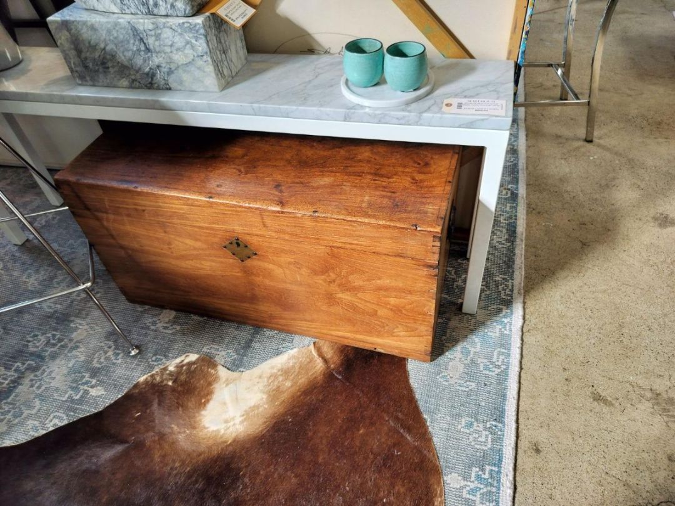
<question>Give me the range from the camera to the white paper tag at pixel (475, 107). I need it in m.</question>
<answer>1.11 meters</answer>
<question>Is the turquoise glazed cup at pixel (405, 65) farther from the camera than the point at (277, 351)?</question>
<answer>No</answer>
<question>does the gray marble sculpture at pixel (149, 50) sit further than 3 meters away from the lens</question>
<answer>No</answer>
